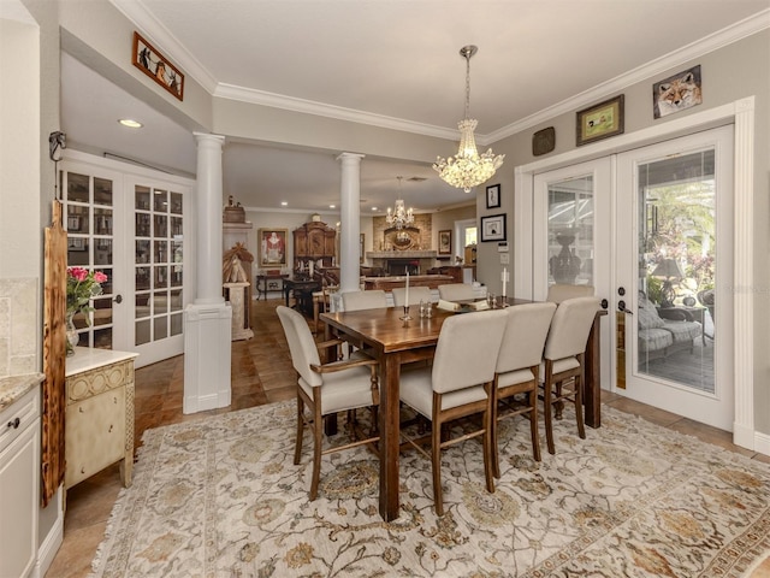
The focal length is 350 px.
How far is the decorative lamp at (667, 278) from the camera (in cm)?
289.5
